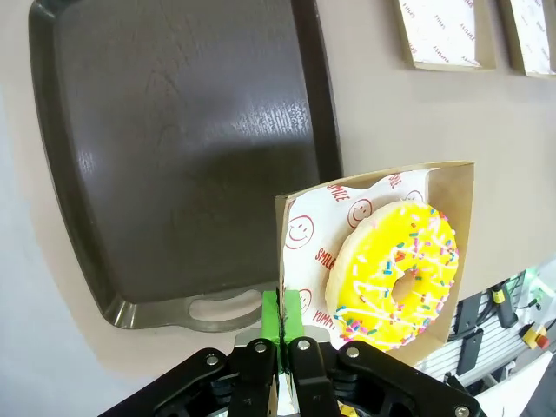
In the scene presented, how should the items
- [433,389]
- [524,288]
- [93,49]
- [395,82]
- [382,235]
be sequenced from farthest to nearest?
[524,288] → [395,82] → [93,49] → [382,235] → [433,389]

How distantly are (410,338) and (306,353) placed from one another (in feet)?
0.401

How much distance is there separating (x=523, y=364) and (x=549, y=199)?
744 mm

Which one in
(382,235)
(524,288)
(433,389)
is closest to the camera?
(433,389)

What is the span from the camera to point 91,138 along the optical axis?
0.276 metres

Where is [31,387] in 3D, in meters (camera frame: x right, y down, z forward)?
(-0.433, 0.308, 0.365)

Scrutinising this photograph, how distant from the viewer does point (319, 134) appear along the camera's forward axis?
304 millimetres

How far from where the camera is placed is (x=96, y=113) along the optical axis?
0.883 ft

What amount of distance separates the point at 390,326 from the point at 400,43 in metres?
0.288

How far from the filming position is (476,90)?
0.319 metres

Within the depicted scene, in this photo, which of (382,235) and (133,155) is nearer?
(382,235)

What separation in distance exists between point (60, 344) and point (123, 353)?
0.104 meters

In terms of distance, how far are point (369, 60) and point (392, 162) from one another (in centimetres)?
11.5

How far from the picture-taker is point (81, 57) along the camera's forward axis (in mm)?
249

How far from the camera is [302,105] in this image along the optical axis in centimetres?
29.5

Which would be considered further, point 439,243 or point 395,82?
point 395,82

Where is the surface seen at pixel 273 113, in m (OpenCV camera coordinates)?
(-0.004, -0.096, 0.294)

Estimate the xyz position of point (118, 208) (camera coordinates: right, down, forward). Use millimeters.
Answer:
(-166, -5, 301)

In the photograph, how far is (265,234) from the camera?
0.330 meters

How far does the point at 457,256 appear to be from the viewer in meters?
0.181

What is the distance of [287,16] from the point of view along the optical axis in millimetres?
266

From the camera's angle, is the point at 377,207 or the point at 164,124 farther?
the point at 164,124

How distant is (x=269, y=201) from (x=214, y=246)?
7.5 centimetres
